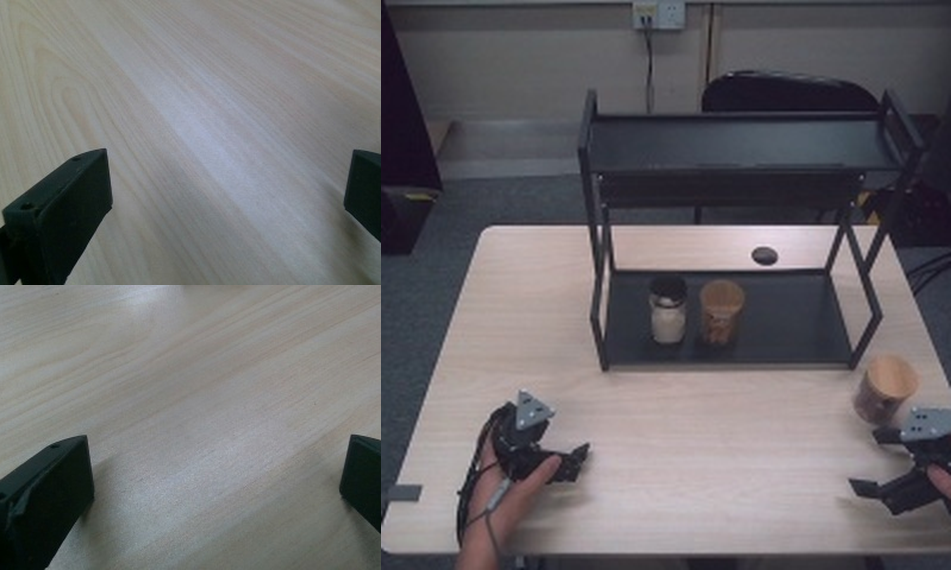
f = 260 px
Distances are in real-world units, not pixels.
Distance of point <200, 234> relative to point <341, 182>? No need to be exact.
Looks like 0.06 meters.
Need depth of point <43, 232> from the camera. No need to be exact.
About 0.06 meters.
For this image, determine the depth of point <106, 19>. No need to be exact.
0.19 meters from the camera.
